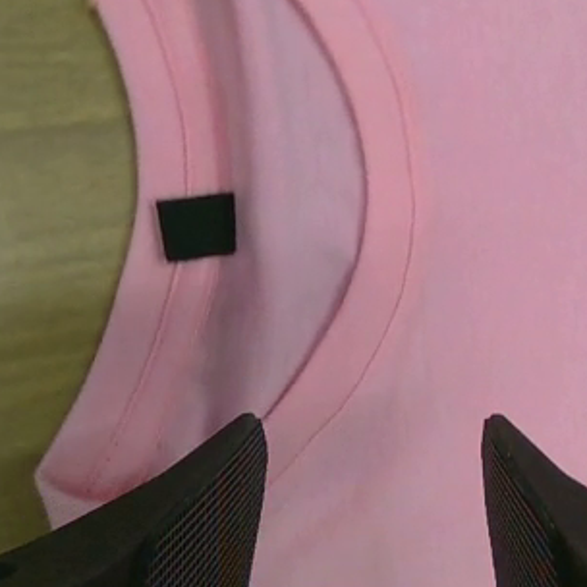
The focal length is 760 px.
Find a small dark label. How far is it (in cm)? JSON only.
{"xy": [197, 228], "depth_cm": 19.0}
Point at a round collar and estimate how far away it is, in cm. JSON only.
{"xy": [379, 236], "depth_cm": 21.6}
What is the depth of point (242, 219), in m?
0.195
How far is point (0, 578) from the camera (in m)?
0.073
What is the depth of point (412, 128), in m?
0.221
